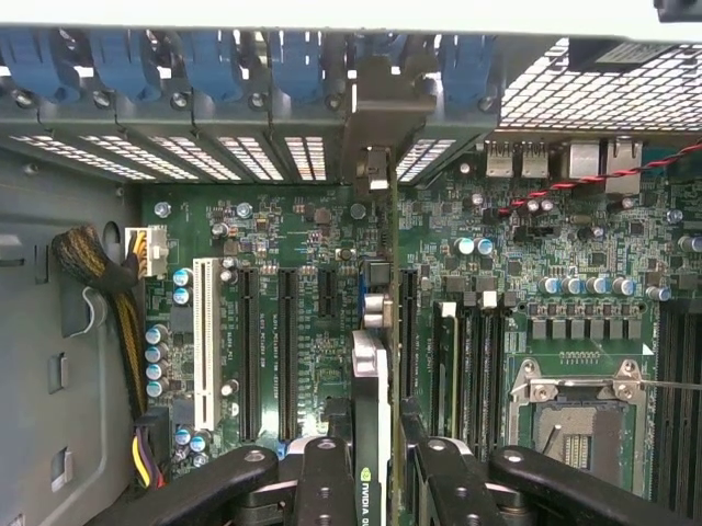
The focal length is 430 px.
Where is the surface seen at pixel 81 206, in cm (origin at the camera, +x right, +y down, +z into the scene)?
(-11.2, -2.6, 17.9)

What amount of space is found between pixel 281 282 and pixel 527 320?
13.2cm

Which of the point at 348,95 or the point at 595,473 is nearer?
the point at 348,95

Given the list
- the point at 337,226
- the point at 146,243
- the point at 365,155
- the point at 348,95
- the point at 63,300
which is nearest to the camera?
the point at 348,95

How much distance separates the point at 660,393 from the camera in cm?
23.4

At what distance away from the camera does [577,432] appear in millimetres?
232

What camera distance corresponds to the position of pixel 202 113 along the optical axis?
0.374 ft

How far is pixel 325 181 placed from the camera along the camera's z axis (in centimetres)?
21.3

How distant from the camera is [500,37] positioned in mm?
104

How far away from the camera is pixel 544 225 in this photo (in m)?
0.23

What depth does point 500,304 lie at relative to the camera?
213 mm

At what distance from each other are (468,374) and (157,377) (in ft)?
0.53

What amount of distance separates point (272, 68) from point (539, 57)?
0.07m

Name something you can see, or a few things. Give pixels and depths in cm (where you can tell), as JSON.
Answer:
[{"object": "motherboard", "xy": [273, 240], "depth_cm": 22.4}, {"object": "gpu", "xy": [371, 379]}, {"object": "small capacitors", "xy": [181, 296], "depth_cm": 21.7}]

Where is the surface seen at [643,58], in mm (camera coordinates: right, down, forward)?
(63, -45, 92)

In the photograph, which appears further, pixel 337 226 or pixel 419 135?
pixel 337 226

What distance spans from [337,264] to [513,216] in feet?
0.32

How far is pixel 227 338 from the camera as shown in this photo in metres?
0.23
